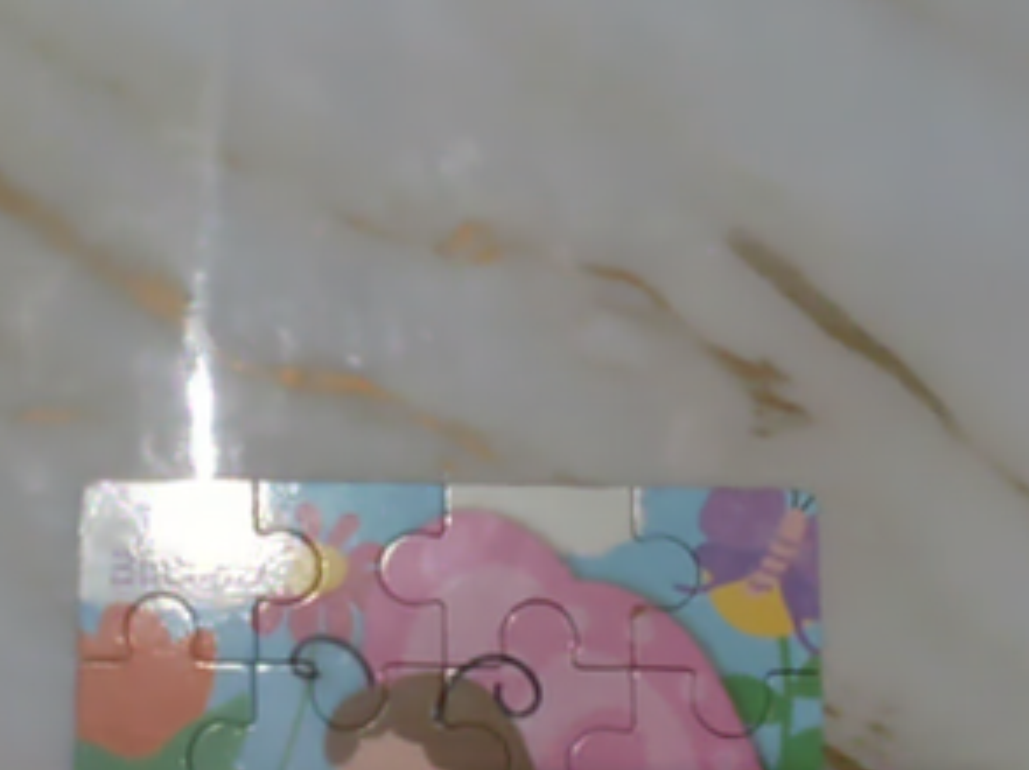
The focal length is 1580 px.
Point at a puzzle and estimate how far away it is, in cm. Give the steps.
Position in the image: (418, 673)
Edge pixels: (78, 729), (820, 729)
Size in pixels = 820 − 78 = 742 px
Actual size ≈ 11.9 cm
Distance = focal length × actual size / size in pixels = 1580 × 11.9 / 742 = 25.3 cm
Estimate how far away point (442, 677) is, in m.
0.256
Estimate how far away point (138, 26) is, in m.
0.268
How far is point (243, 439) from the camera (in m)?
0.262
